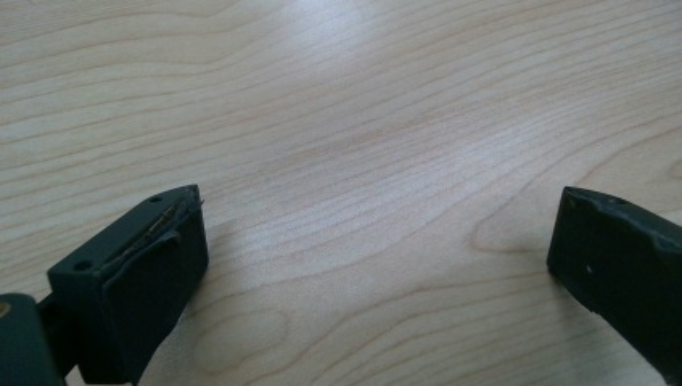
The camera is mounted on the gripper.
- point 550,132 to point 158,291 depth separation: 4.4 cm
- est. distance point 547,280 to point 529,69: 7.5 cm
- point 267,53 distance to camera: 12.8 cm
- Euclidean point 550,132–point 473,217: 4.2 cm
